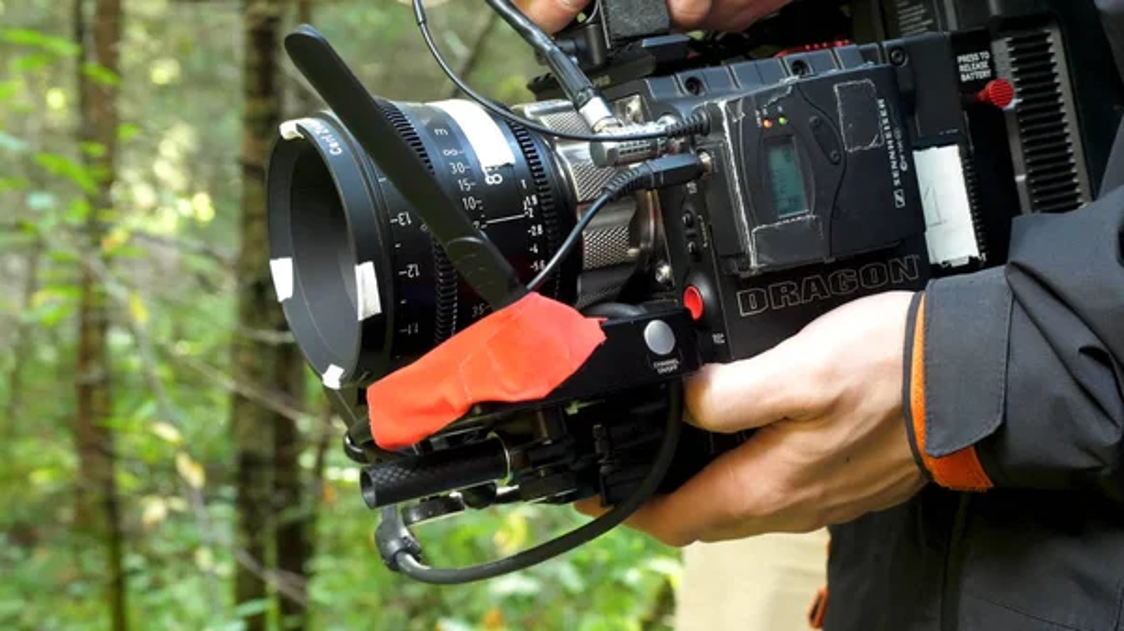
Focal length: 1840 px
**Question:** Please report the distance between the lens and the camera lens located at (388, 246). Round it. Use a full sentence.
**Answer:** From the lens, the camera lens located at (388, 246) is about 72 cm away.

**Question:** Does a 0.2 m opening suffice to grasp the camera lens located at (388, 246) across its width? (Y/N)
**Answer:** Y.

